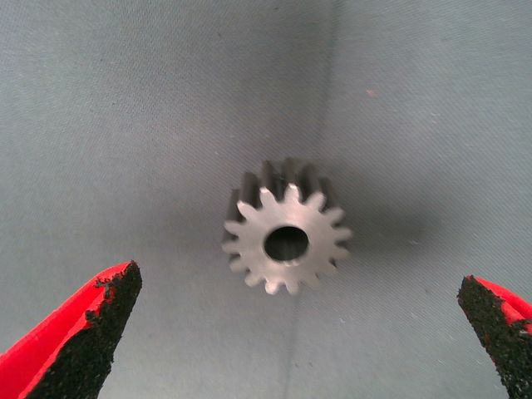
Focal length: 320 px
Question: the gear at pixel (288, 238), width
I need it in millimeters.
Answer: 38 mm

Question: Range to the gear at pixel (288, 238), in millimeters?
Answer: 111 mm

